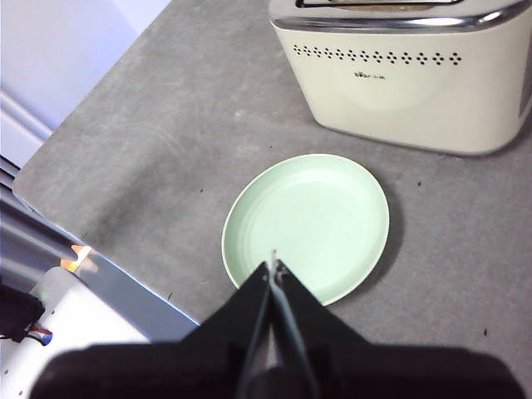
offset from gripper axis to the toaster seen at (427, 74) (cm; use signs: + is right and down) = (14, -5)
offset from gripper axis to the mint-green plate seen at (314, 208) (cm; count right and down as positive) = (5, 10)
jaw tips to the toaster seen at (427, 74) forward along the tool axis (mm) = 232
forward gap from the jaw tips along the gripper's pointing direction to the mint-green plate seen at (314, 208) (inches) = 12
